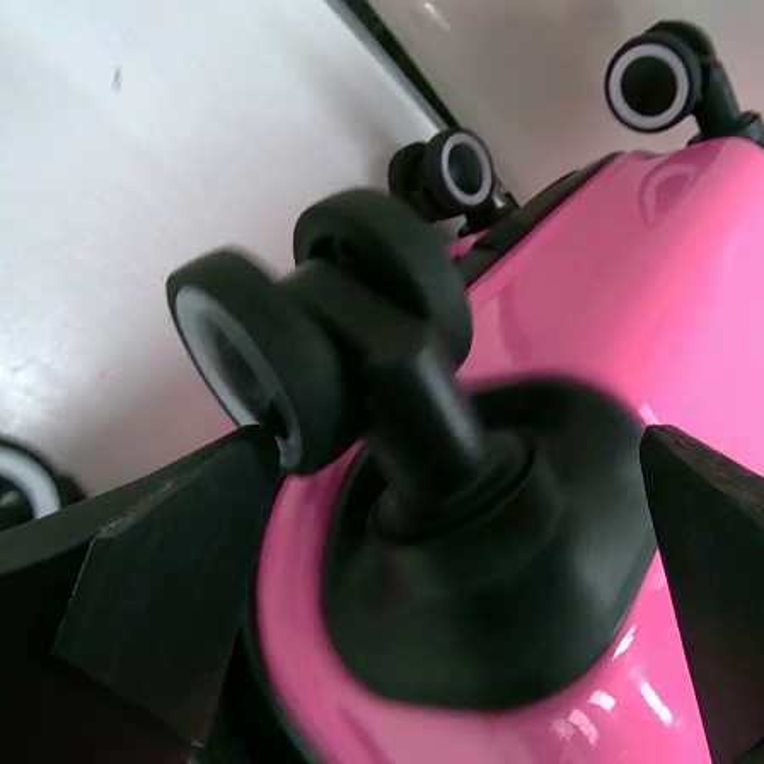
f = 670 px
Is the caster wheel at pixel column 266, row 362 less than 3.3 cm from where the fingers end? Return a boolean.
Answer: false
